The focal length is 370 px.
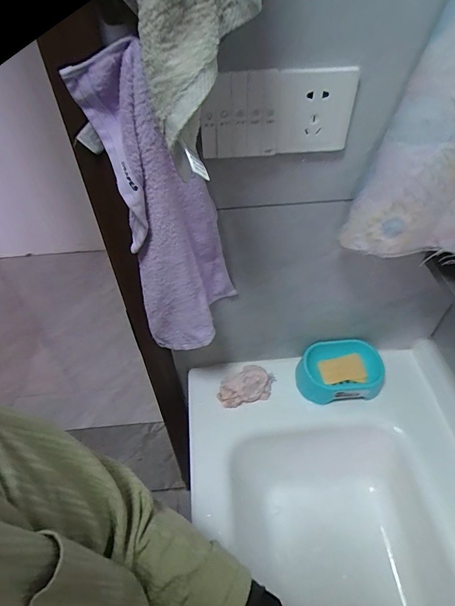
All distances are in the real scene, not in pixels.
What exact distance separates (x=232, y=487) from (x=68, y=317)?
4.711ft

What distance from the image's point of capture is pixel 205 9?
0.27 m

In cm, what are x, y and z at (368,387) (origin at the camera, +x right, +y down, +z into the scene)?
(26.4, 15.8, 69.8)

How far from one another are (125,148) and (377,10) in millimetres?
289

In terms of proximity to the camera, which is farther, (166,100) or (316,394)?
(316,394)

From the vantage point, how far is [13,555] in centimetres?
21.0

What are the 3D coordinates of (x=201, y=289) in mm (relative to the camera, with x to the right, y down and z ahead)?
(-37, -19, 544)

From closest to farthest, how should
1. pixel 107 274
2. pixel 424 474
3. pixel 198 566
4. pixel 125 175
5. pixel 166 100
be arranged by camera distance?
1. pixel 166 100
2. pixel 198 566
3. pixel 125 175
4. pixel 424 474
5. pixel 107 274

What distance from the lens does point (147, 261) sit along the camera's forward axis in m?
0.49

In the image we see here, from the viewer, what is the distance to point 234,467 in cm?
70.5

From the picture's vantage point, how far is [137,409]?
152.8 cm

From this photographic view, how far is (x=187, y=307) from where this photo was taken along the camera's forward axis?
1.752 feet

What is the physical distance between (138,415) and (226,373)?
90.3 centimetres

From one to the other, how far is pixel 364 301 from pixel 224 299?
25.7 cm

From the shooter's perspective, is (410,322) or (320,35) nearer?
(320,35)

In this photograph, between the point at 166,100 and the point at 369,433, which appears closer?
the point at 166,100

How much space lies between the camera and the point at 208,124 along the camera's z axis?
0.42m

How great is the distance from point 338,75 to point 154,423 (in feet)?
4.55

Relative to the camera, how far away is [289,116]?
0.41 meters

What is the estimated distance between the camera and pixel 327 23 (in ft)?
1.17

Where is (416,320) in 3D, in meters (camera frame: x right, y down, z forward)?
(0.359, 0.034, 0.711)

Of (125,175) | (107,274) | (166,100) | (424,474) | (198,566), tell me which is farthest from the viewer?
(107,274)

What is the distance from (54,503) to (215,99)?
0.39m
